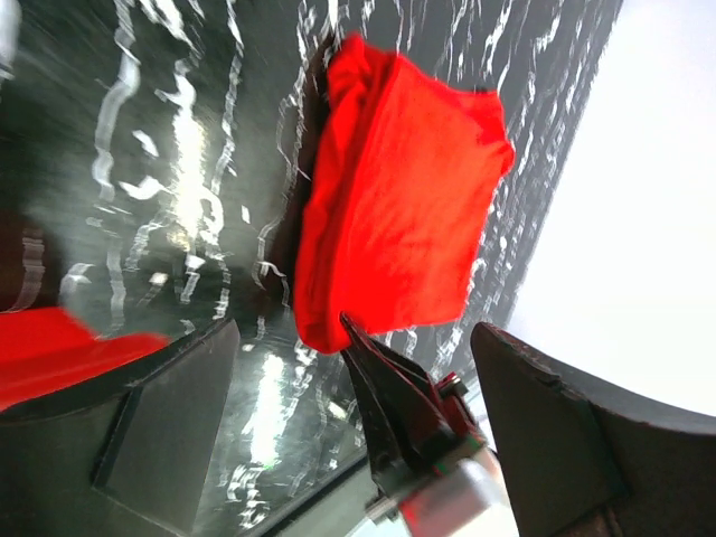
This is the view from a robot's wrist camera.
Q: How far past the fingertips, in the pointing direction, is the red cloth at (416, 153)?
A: About 186mm
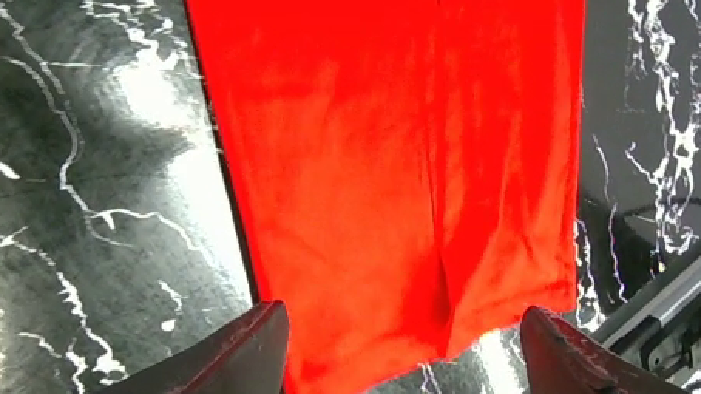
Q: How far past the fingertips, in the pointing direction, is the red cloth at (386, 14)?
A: About 196mm
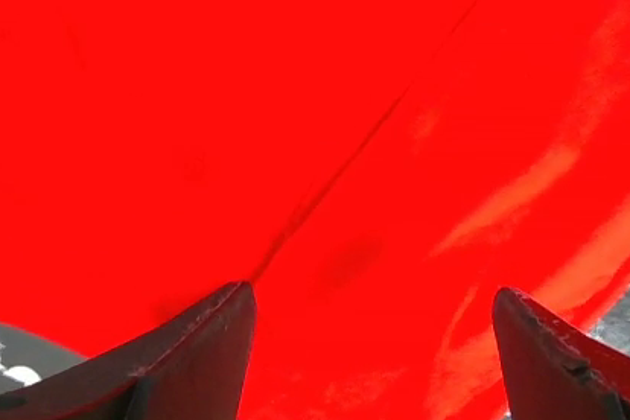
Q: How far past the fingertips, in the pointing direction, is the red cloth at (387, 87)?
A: About 63mm
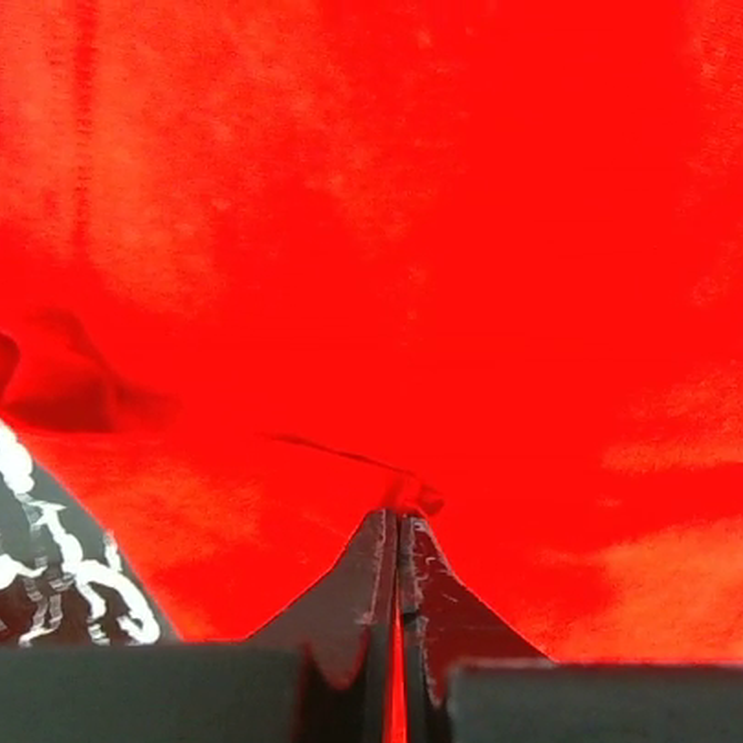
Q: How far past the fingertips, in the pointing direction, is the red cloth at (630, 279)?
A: About 27mm
